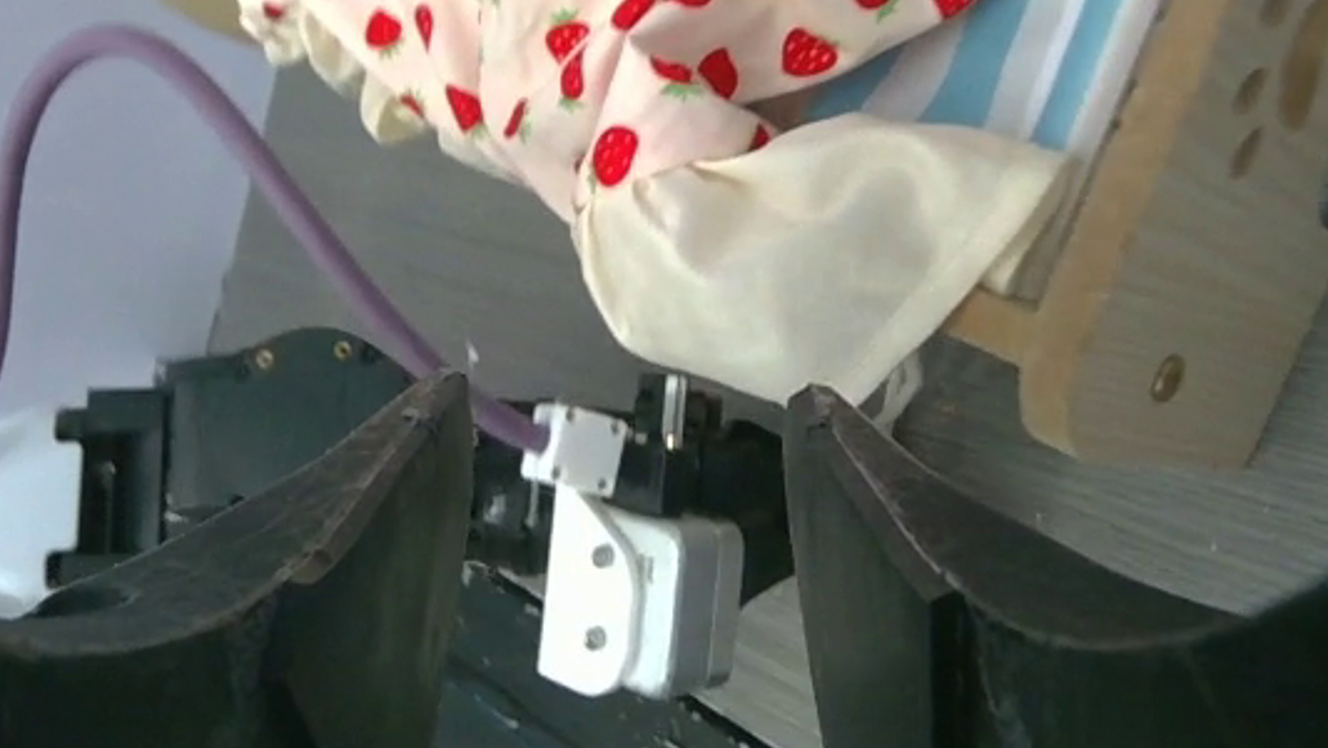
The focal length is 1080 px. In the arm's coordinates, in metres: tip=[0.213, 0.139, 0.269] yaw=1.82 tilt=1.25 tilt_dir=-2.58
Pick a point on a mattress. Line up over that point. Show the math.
Mattress: pixel (1022, 66)
Going straight down, the gripper lands at: (1202, 476)
Offset right in the picture: about -0.002 m
Offset up in the picture: about 0.104 m
Picture right, in the arm's axes = (cos(yaw), sin(yaw)) = (cos(1.82), sin(1.82)) = (-0.247, 0.969)
Picture up, in the arm's axes = (-sin(yaw), cos(yaw)) = (-0.969, -0.247)
Move = offset right * picture right + offset up * picture up = -0.002 * (-0.247, 0.969) + 0.104 * (-0.969, -0.247) = (-0.100, -0.028) m
New position = tip + move = (0.213, 0.139) + (-0.100, -0.028) = (0.113, 0.111) m
Length of the move = sqrt((-0.100)^2 + (-0.028)^2) = 0.104 m
Lined up before the move (within 0.02 m)? 0.104 >= 0.02, so no
